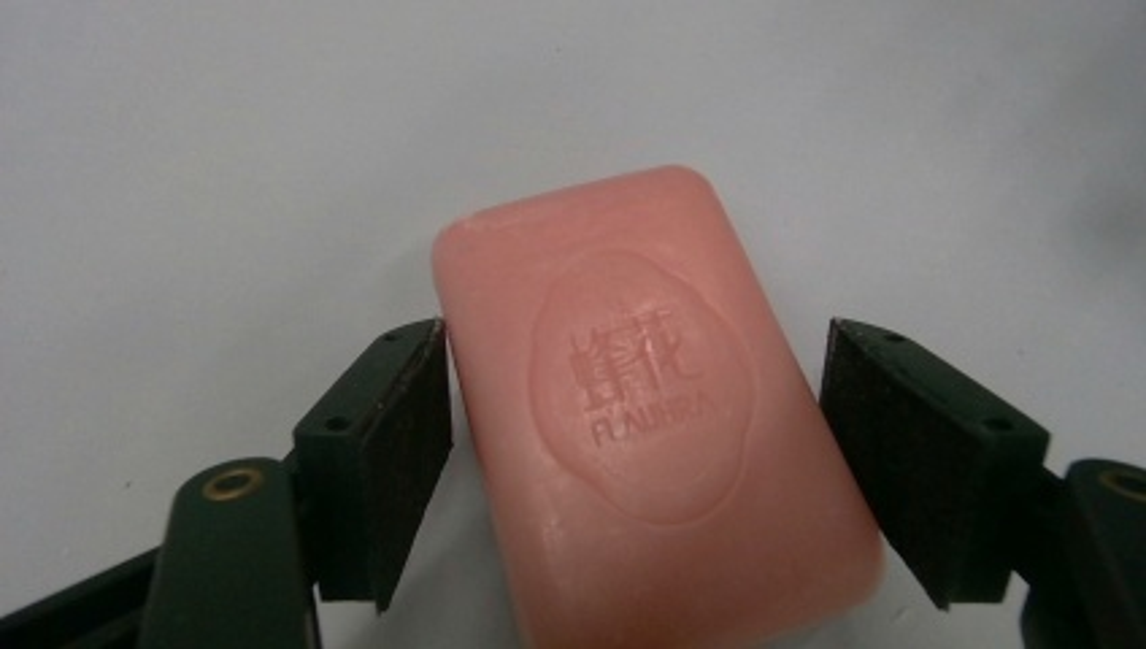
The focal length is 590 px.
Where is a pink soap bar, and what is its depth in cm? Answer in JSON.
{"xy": [685, 525], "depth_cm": 8.2}
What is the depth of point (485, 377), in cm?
9.1
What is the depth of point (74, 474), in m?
0.11
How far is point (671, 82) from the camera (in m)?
0.15
